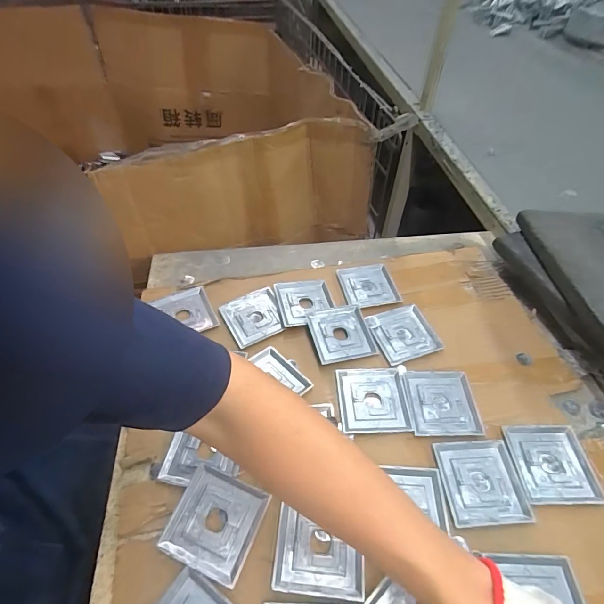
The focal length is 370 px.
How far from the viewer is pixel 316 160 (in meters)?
0.771

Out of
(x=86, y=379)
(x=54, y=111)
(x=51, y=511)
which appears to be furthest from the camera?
(x=54, y=111)

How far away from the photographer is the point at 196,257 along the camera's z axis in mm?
680

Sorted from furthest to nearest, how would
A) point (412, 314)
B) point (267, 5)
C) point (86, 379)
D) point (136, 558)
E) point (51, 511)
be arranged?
point (267, 5), point (412, 314), point (51, 511), point (136, 558), point (86, 379)

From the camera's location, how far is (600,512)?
0.417 metres

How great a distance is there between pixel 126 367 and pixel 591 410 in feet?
1.891

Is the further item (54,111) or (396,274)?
(54,111)

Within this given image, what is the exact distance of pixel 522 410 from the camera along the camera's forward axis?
0.499 m

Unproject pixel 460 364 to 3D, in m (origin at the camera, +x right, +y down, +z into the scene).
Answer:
(0.229, 0.090, 0.537)

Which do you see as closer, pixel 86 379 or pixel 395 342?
pixel 86 379

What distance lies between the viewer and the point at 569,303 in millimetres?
534

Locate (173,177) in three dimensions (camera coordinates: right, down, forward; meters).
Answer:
(-0.241, -0.233, 0.697)

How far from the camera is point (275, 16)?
1.253m

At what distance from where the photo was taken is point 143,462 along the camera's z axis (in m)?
0.441

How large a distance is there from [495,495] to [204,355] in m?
0.380

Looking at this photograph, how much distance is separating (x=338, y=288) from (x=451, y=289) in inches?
7.53

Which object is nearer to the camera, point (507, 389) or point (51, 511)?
point (51, 511)

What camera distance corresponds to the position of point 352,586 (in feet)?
1.195

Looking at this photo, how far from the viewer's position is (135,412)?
0.849 feet

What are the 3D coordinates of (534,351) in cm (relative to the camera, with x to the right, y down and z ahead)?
(34.7, 7.4, 55.6)

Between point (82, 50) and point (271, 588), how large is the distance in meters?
1.669

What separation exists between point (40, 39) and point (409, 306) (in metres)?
1.600

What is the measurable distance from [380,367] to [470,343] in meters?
0.148
